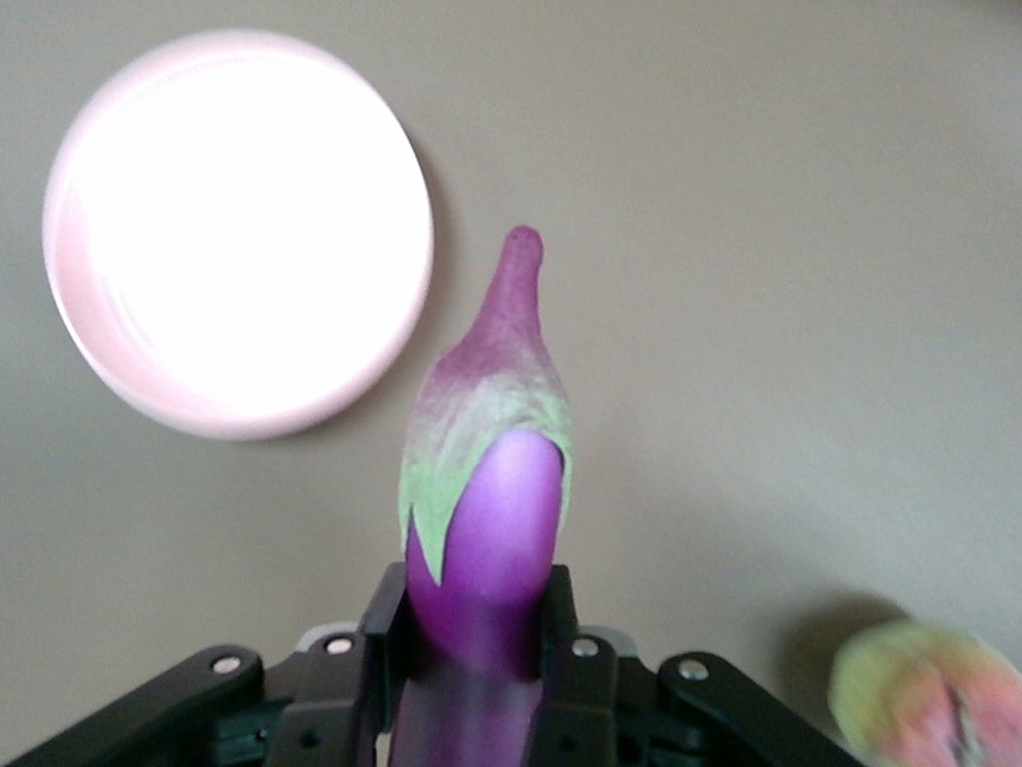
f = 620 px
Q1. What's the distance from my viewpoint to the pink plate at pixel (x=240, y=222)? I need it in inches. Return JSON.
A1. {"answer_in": 13}

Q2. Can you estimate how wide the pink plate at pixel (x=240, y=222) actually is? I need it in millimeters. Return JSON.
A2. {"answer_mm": 194}

